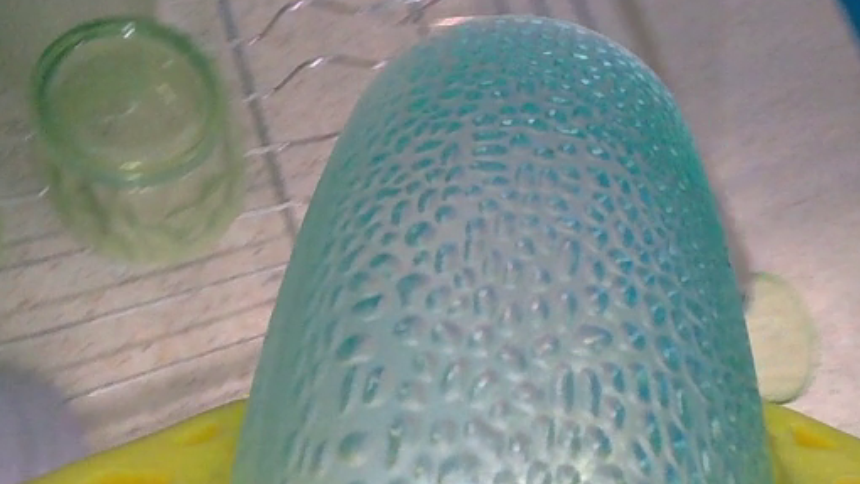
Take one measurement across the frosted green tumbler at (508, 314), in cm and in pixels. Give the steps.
Real span ≈ 5.2 cm
Edge pixels: (274, 314), (742, 314)
Apparent span = 742 - 274 = 468 px
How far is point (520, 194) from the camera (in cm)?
6.9
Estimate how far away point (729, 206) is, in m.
0.489
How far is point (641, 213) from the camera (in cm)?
7.1
